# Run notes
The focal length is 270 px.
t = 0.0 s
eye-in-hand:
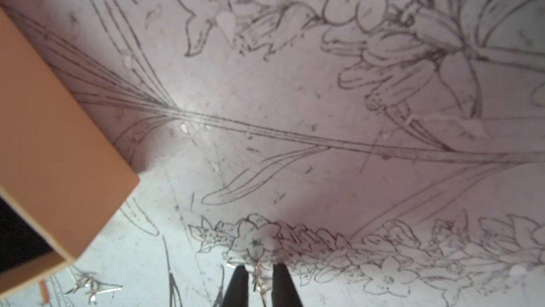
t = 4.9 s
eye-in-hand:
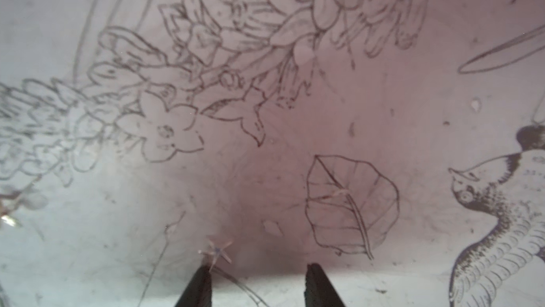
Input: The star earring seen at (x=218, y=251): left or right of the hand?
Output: Left.
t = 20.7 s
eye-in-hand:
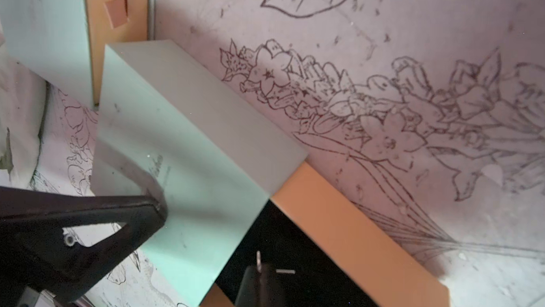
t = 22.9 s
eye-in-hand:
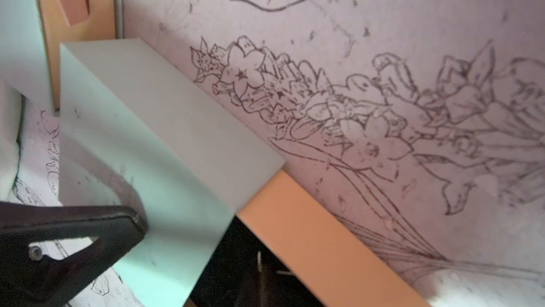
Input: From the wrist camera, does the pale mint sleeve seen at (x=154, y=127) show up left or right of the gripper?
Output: Left.
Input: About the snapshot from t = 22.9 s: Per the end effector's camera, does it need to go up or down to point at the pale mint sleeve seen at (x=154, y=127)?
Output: Up.
